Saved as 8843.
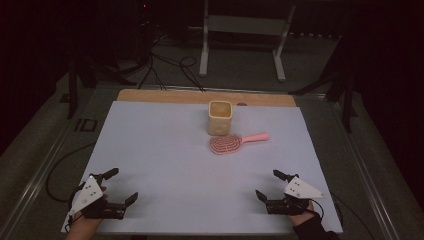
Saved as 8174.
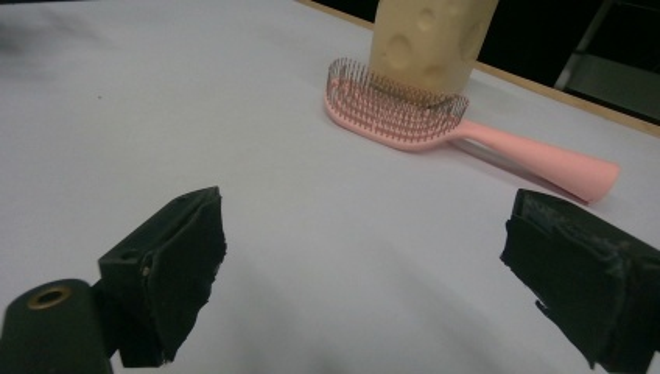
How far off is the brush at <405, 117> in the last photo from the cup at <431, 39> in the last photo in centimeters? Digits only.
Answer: 6.6
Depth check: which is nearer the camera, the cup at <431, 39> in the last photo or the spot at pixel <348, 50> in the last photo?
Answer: cup at <431, 39> in the last photo
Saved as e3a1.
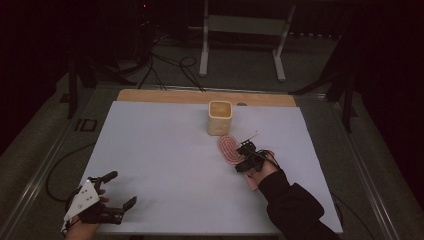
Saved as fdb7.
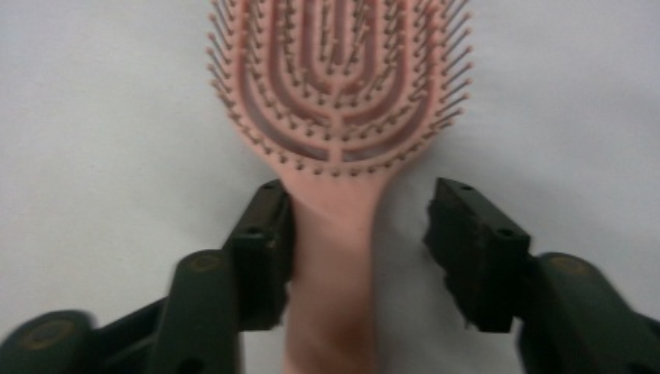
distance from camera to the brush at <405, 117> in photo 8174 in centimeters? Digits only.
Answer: 28.3
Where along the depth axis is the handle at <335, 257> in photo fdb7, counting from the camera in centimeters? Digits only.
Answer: 7.9
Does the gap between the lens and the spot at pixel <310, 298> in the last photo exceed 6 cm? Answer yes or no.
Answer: yes
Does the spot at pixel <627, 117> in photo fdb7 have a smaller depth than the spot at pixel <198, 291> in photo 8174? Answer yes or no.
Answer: no
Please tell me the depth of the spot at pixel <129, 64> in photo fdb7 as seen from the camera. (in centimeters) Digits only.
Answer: 11.0
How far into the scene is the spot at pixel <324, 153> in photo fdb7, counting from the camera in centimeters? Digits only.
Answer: 8.8
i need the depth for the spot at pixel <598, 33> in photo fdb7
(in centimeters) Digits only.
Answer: 11.7
